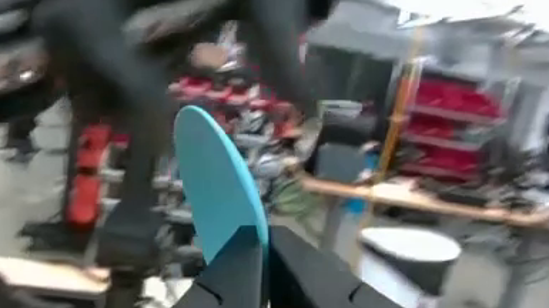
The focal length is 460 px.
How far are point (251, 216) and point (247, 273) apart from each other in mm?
25

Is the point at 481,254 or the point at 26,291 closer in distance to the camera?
the point at 26,291

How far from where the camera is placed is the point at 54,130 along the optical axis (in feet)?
8.198

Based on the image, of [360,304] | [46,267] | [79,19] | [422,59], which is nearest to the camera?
[360,304]

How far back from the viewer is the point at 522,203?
2.619 meters

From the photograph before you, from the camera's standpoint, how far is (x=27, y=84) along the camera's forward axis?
17.2 centimetres

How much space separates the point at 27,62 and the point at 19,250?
263.8 centimetres

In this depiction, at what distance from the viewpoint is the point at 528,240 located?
9.219ft

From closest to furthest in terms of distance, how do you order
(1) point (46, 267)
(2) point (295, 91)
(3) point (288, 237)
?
1. (3) point (288, 237)
2. (2) point (295, 91)
3. (1) point (46, 267)

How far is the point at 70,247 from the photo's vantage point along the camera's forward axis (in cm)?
251.4

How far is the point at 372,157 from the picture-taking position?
2457mm

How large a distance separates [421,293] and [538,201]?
1.041 m

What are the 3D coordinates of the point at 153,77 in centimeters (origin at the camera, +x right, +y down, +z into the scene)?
(-4.7, -2.9, 17.4)

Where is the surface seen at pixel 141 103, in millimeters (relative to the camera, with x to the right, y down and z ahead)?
(-51, -19, 171)

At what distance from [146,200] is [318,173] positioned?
175.7 cm

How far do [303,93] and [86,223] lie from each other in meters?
2.584

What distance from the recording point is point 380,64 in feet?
15.517

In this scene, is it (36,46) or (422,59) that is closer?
(36,46)

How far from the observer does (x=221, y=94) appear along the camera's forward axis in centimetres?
218.9

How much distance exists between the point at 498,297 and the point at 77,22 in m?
3.641

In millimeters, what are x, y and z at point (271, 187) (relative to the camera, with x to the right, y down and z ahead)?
(-23, 170, 2350)

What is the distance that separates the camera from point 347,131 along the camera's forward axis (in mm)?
2282

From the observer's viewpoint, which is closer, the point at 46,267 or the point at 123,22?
the point at 123,22
